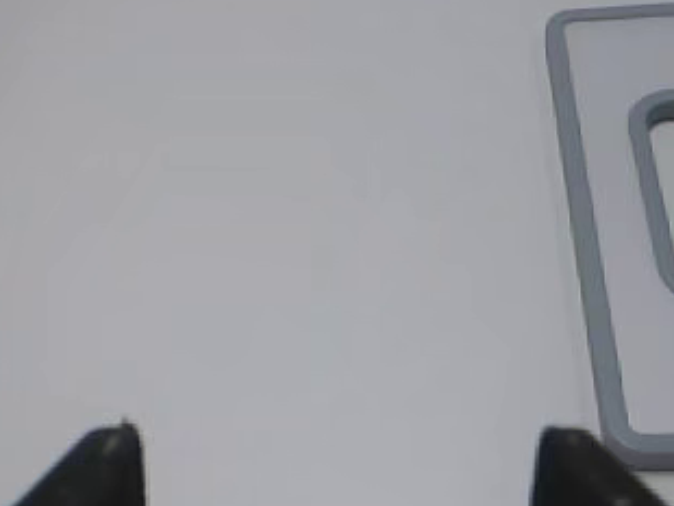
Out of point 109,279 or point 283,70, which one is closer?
point 109,279

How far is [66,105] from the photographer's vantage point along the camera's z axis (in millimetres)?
492

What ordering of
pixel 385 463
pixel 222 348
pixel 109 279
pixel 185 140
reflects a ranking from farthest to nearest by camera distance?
1. pixel 185 140
2. pixel 109 279
3. pixel 222 348
4. pixel 385 463

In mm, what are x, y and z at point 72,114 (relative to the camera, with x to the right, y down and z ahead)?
(-122, -64, 487)

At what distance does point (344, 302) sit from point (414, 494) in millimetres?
82

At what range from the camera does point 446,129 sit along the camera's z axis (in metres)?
0.457

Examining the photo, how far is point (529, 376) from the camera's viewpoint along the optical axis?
1.238 ft

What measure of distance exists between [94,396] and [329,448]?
0.295 feet

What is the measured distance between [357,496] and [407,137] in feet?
0.546

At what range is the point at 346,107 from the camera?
0.472 m

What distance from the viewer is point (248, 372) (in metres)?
0.390

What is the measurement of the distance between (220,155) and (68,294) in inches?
3.57

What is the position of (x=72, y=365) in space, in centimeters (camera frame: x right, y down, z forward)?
(-9.9, 4.2, 39.9)

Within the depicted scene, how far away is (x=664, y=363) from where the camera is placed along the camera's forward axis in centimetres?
37.2

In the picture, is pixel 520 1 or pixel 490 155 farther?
pixel 520 1

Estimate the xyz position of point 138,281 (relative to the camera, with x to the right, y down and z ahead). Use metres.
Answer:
(-0.079, 0.011, 0.422)

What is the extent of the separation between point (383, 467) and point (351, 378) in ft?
0.121

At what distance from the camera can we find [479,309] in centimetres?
39.7

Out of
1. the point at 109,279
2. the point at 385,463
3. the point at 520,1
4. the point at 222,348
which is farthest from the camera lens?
the point at 520,1

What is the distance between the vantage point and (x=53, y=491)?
10.0 cm

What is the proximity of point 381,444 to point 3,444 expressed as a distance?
13.5 centimetres

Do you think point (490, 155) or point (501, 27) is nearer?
point (490, 155)

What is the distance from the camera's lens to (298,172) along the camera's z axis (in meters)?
0.450
